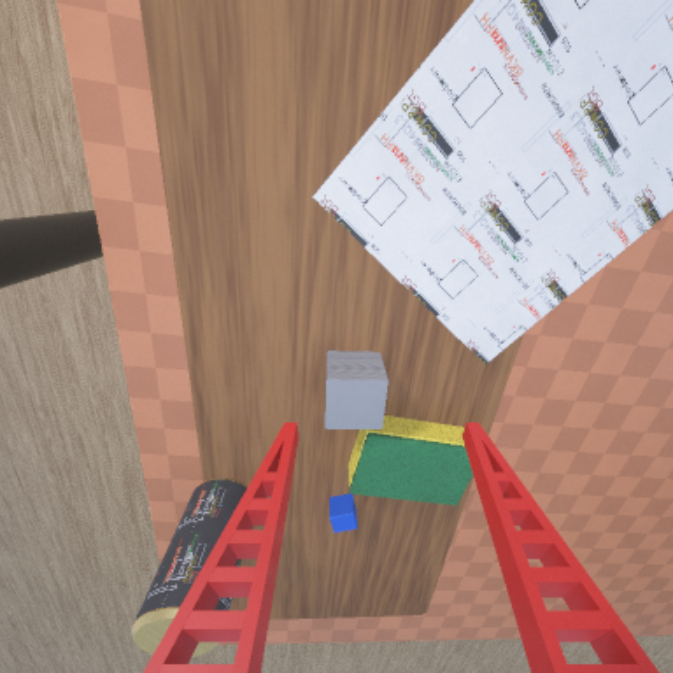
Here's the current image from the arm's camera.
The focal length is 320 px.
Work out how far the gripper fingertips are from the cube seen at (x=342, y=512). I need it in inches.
It measures 10.1 in.
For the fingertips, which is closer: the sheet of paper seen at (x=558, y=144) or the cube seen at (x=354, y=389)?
The cube — that one's closer.
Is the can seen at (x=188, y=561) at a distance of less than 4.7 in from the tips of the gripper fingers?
nope
